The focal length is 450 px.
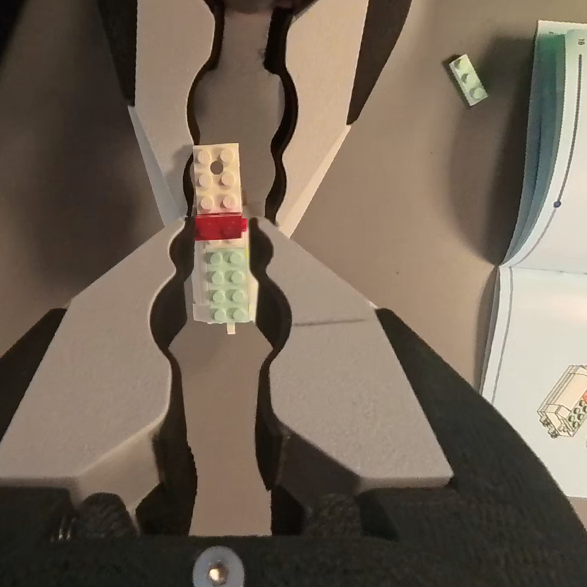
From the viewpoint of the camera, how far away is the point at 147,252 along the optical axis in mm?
109

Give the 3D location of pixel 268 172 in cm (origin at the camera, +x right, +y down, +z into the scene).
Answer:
(-1.5, -6.5, 23.3)

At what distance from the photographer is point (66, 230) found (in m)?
0.225

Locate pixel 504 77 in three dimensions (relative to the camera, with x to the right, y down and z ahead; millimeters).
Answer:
(103, -110, 240)

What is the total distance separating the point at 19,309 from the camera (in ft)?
0.752

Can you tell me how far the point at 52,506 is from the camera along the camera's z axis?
0.058m

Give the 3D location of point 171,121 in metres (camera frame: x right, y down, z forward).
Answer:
(-0.043, -0.060, 0.146)

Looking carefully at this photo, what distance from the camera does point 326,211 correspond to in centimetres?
24.1

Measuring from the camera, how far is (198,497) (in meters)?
0.263

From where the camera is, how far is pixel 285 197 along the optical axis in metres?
0.169

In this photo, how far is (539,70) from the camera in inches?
9.33

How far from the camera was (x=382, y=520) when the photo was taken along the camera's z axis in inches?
2.57
